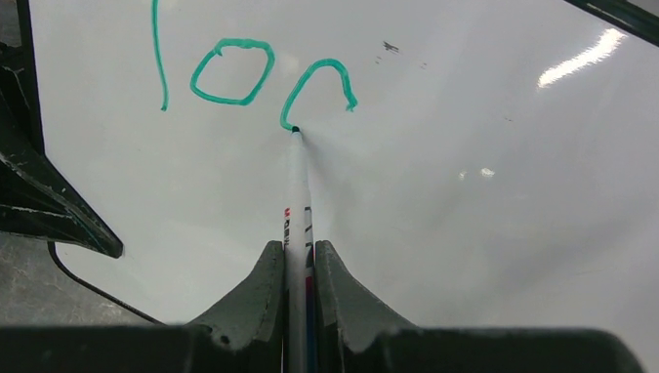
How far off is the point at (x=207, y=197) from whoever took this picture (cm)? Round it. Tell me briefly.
Relative to the camera, the point at (x=207, y=197) sits at a depth of 21 cm.
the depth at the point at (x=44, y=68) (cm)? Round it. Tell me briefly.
The point at (x=44, y=68) sits 20 cm from the camera.
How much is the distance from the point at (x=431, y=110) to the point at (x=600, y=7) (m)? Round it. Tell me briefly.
From the point at (x=431, y=110) to the point at (x=600, y=7) it is 0.06 m.
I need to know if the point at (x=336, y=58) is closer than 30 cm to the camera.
yes
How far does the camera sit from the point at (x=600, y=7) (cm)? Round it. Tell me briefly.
The distance from the camera to the point at (x=600, y=7) is 13 cm.
